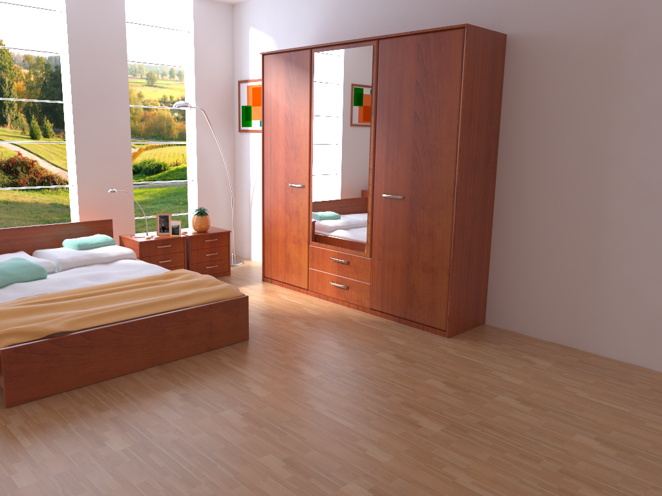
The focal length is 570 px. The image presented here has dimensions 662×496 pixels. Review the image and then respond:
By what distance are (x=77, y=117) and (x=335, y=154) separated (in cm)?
230

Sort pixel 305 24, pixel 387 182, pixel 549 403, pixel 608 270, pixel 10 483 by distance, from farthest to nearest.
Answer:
1. pixel 305 24
2. pixel 387 182
3. pixel 608 270
4. pixel 549 403
5. pixel 10 483

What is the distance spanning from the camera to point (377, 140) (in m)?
4.06

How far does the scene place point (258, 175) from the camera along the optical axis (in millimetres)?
5826

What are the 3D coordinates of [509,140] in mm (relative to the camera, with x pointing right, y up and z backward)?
(1193, 721, -3841)

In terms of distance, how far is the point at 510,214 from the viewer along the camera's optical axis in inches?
154

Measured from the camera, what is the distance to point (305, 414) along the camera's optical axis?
8.98 ft

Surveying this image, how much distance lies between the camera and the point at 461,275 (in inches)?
150

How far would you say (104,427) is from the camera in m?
2.58

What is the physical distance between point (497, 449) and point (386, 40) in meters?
2.71

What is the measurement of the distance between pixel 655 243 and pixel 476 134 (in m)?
1.23

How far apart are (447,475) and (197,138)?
14.4 feet

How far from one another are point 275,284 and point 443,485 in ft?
10.2

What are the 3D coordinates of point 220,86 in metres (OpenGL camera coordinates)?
(-1.12, 1.64, -5.83)

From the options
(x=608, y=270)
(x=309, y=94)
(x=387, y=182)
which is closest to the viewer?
(x=608, y=270)

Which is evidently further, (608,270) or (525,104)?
(525,104)

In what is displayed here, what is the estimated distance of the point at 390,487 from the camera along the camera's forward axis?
7.17ft

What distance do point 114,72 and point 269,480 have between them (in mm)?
4112

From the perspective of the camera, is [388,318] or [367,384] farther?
[388,318]

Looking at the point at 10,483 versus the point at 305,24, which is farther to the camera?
the point at 305,24

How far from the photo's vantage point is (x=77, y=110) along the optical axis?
488 centimetres

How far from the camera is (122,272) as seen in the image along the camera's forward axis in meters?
4.17

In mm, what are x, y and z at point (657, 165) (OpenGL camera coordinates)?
(1837, 463, -3222)
